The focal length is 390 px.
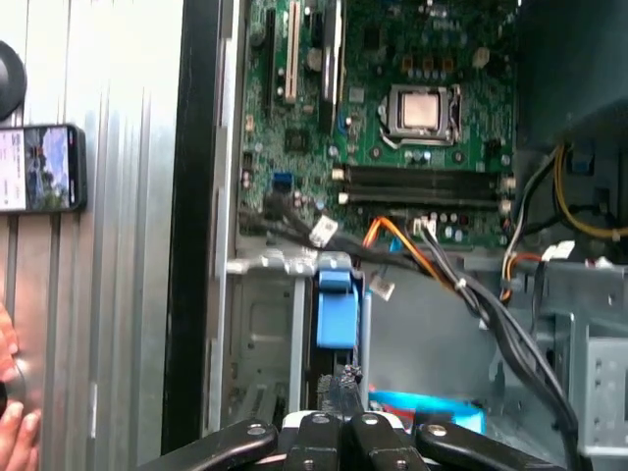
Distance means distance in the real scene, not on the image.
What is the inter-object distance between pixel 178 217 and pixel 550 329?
340 millimetres

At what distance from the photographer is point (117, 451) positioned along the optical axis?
1.174 ft

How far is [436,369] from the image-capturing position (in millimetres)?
364

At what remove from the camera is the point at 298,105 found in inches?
13.62

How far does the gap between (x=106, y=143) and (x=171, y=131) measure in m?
0.062

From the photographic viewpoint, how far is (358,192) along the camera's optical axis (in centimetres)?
33.2

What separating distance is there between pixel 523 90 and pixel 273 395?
35.0 cm

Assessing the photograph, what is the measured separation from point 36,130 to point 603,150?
1.703 feet

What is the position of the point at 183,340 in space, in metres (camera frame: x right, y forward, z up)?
(-0.063, 0.185, -0.048)

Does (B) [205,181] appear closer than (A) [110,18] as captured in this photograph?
Yes

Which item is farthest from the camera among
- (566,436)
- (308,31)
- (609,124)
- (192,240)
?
(308,31)

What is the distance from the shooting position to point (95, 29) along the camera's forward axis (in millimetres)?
363

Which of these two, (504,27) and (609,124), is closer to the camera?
(609,124)

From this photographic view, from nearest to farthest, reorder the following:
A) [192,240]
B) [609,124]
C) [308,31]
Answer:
[192,240] < [609,124] < [308,31]

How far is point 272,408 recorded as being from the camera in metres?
0.295

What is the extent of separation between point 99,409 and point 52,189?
0.678 ft

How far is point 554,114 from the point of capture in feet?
1.000

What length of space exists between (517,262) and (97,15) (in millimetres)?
444

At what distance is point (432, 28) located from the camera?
1.145 ft

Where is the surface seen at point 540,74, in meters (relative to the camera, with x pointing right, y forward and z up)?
(0.193, 0.327, 0.141)

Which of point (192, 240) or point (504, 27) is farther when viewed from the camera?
point (504, 27)

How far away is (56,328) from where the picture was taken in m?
0.357

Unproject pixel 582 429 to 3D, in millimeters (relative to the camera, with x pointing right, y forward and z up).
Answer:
(142, 203, -100)
